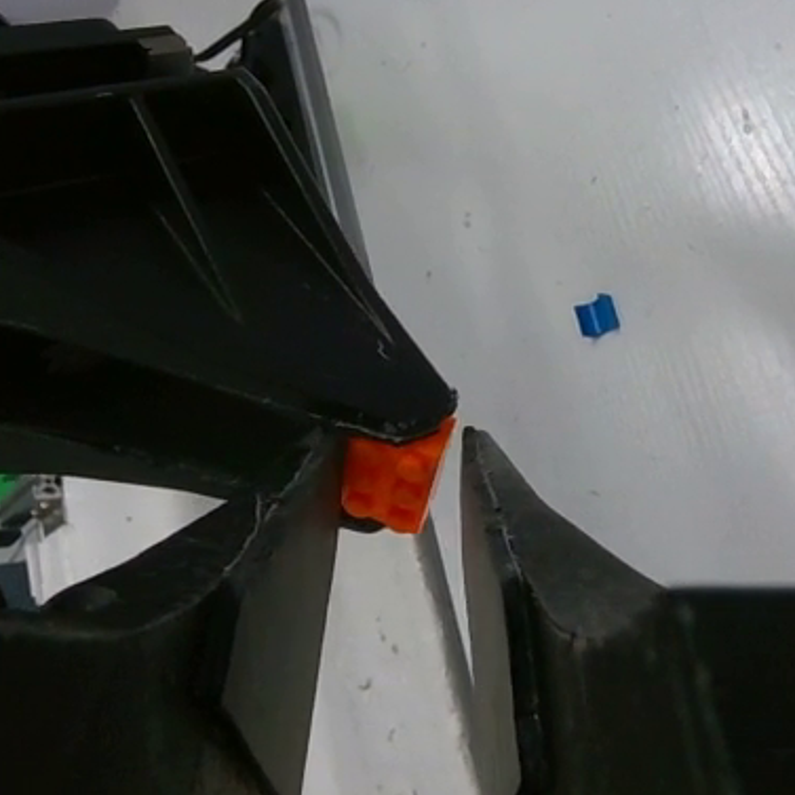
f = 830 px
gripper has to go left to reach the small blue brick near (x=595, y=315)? no
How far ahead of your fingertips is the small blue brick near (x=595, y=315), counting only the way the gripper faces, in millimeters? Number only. 177
